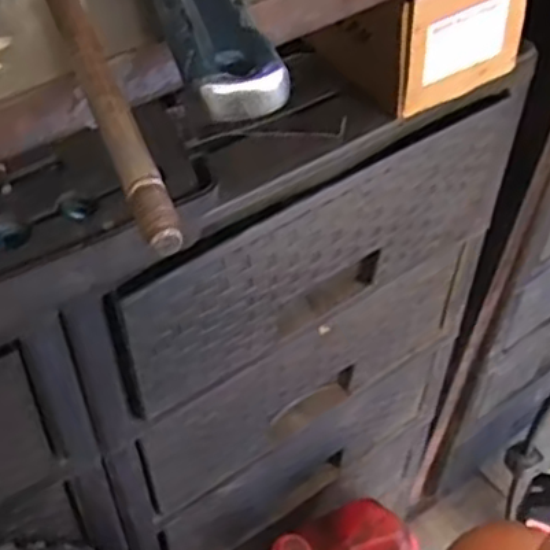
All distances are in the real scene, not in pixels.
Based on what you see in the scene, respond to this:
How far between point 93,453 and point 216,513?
233mm

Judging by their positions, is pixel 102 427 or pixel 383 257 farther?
pixel 383 257

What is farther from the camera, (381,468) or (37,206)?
(381,468)

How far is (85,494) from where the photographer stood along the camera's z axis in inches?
22.51

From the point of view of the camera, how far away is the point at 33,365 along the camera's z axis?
451 millimetres

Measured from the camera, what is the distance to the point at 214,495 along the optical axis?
2.364ft

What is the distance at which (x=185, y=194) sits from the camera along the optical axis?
16.44 inches

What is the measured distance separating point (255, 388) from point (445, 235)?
18.6 centimetres

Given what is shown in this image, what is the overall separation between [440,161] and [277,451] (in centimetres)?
32.2

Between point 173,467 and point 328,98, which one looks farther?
point 173,467

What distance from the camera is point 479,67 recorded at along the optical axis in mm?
515

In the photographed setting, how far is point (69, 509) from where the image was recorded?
57.4 centimetres

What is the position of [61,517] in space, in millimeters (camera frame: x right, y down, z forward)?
(-147, 166, 572)

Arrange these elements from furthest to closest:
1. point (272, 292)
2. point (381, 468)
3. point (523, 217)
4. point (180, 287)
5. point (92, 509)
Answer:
1. point (381, 468)
2. point (523, 217)
3. point (92, 509)
4. point (272, 292)
5. point (180, 287)

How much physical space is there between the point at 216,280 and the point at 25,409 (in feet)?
0.424

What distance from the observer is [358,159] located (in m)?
0.507

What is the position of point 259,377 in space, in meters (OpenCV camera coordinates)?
(-0.011, 0.076, 0.619)

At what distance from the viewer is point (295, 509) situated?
0.855m

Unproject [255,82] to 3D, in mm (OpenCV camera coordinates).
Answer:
(-7, -65, 286)

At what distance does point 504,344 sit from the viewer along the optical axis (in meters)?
0.952

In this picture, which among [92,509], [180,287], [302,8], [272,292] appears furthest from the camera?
[92,509]

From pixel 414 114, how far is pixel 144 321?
203mm

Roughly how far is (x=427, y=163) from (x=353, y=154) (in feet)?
0.259
